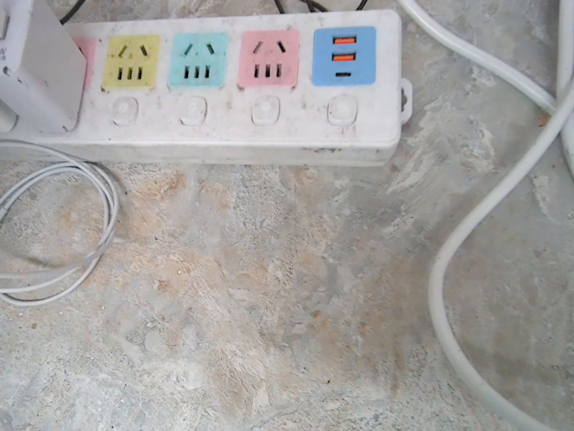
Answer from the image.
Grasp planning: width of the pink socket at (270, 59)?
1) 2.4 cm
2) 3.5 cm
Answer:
2) 3.5 cm
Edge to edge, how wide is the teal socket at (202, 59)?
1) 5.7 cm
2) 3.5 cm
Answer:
2) 3.5 cm
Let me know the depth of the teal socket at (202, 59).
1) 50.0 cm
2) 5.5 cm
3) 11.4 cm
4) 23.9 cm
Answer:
4) 23.9 cm
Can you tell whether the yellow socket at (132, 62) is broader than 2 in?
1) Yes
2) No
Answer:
2) No
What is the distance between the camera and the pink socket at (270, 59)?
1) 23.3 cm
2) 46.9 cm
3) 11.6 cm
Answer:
1) 23.3 cm
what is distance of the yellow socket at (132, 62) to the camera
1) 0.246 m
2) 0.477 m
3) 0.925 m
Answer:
1) 0.246 m
